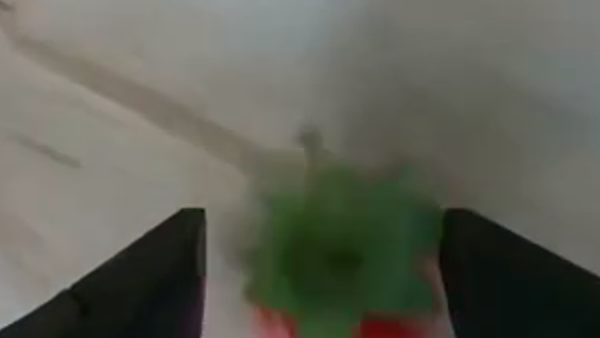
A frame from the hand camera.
Q1. What depth would a depth sensor at the camera report for the green leaf cap near [411, 245] in inches?
A1. roughly 5 in

Q2. From the green leaf cap near [411, 245], how far is the spot at [11, 167] in inches?
A2. roughly 3 in

Q3. Less than 6.2 in from the camera: is that where the spot at [561, 171] is? Yes or no?
A3. yes

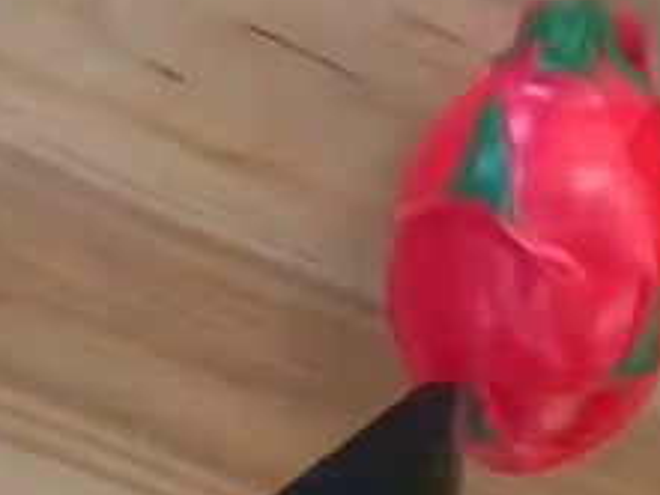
Q4. What depth would a depth sensor at the camera report for the spot at [144, 64] in inches?
A4. roughly 7 in

Q5. From the spot at [177, 347], how far is the red-pink fruit near [545, 275] in inches?
A5. roughly 4 in

Q6. Less than 9 in from the camera: is that where the red-pink fruit near [545, 275] is? Yes or no?
A6. yes

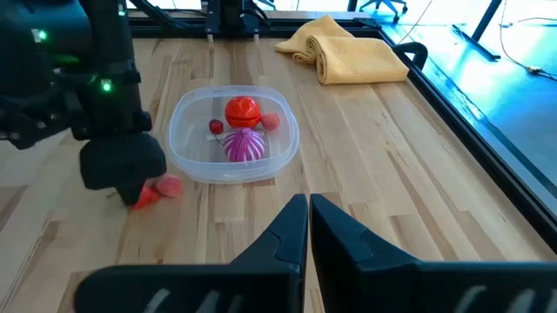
Q7. What depth would a depth sensor at the camera report for the spot at [50, 44] in inches?
A7. roughly 7 in

Q8. From the spot at [114, 130], how far is the spot at [526, 36] in inches?
A8. roughly 172 in

Q9. Less than 1.5 in from the camera: is that where the spot at [346, 260] is? Yes or no?
A9. no

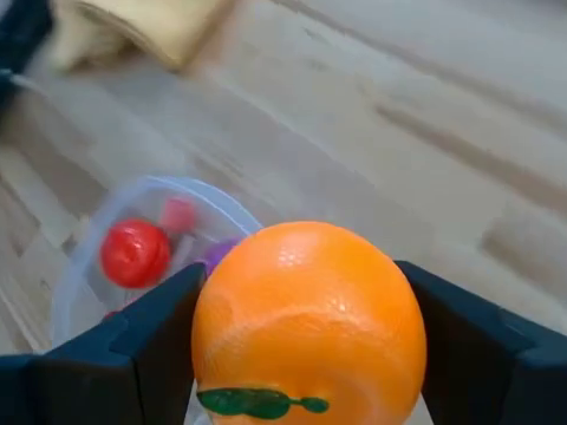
Q10. What depth would a depth sensor at the camera report for the spot at [450, 52] in inches?
A10. roughly 11 in

Q11. From the spot at [24, 314], how far is the orange toy fruit near [308, 319] in inches?
A11. roughly 16 in

Q12. Less than 19 in from the camera: is that where the spot at [354, 163] is? Yes or no?
A12. yes

